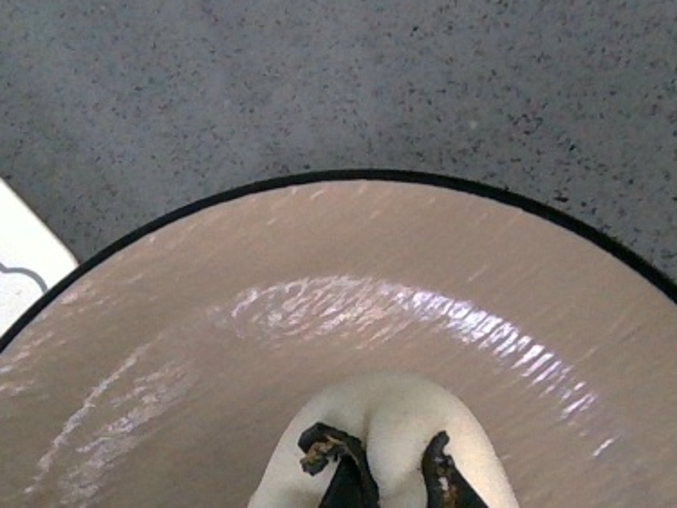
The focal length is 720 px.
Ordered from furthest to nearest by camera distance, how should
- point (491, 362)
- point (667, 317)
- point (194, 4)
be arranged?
point (194, 4)
point (491, 362)
point (667, 317)

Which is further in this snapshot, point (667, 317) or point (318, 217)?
point (318, 217)

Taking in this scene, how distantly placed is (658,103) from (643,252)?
2.54 inches

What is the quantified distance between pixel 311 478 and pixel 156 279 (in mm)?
125

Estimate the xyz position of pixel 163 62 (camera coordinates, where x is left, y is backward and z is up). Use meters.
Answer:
(0.079, -0.332, 0.086)

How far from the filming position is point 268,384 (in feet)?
0.676

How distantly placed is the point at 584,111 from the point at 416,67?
0.226ft

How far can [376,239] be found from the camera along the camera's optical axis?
205mm

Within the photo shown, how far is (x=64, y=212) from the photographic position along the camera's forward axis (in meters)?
0.294

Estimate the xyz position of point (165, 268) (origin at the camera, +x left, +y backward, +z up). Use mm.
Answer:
(51, -210, -4)

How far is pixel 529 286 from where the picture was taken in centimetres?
18.9

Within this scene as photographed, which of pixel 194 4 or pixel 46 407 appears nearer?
pixel 46 407

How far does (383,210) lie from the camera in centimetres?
20.5

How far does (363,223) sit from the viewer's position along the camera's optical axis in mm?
206

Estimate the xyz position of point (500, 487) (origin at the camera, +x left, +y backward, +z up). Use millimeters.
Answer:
(-22, -95, -31)

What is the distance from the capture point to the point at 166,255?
210mm

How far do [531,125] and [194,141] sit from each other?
0.134 m

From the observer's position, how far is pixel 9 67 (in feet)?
1.162

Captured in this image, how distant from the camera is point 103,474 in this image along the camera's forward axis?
19.6cm

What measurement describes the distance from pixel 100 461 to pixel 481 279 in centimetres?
11.7

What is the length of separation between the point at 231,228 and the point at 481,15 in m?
0.162

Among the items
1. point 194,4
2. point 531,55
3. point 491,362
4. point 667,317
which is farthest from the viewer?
point 194,4

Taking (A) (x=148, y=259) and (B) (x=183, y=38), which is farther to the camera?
(B) (x=183, y=38)
